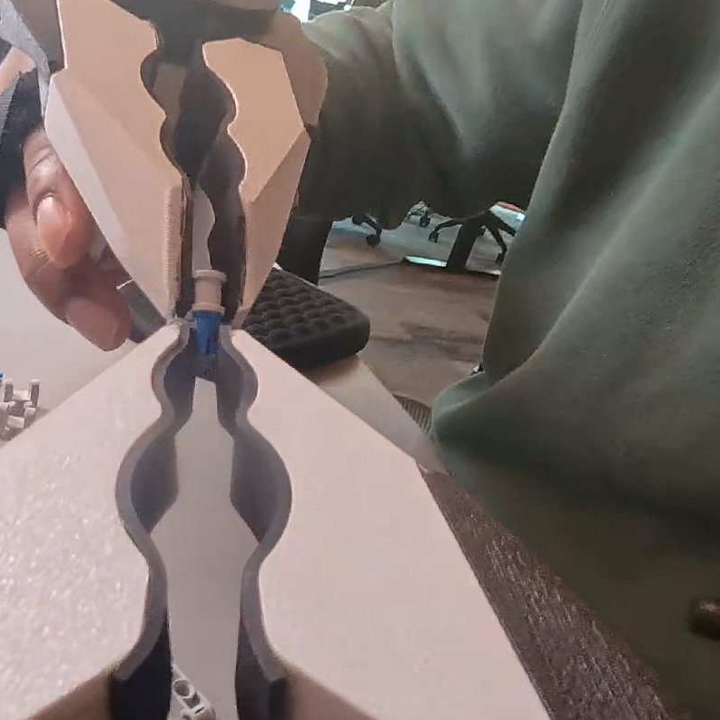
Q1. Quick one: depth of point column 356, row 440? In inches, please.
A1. 4.1 in

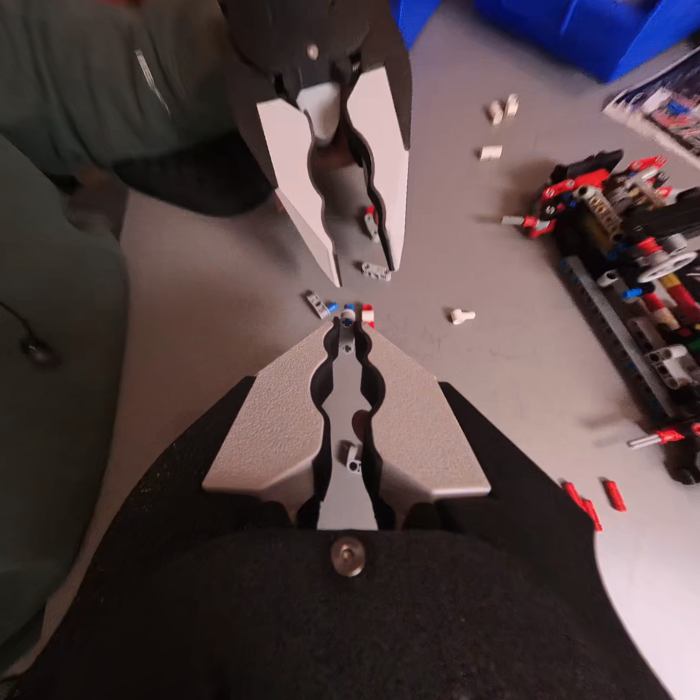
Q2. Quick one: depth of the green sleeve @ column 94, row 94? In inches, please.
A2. 9.5 in

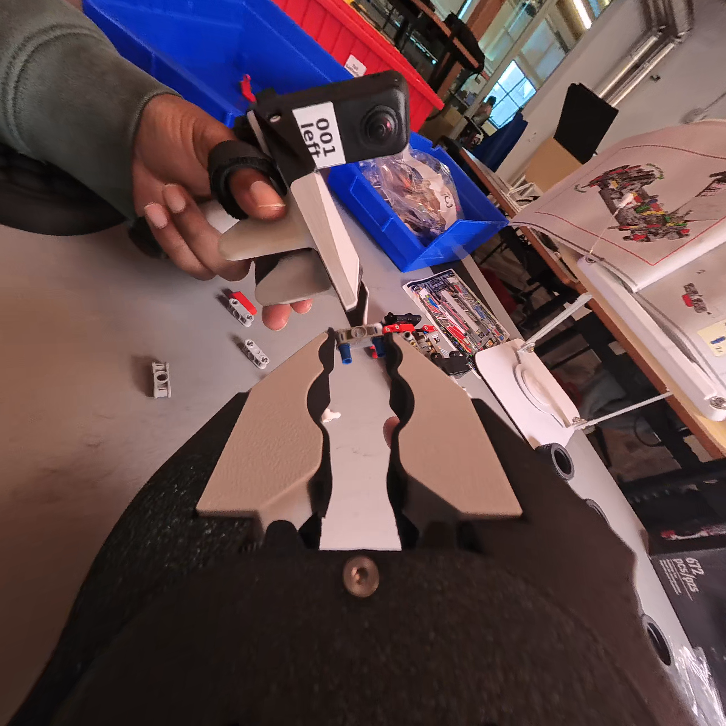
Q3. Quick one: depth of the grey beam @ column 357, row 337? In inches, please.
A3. 5.5 in

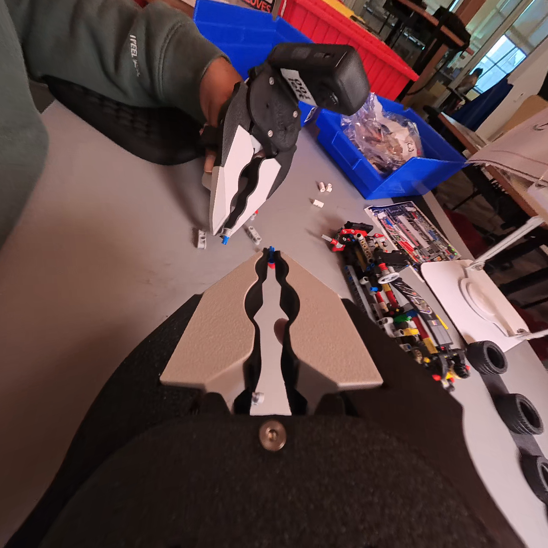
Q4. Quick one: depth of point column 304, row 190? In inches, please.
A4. 14.9 in

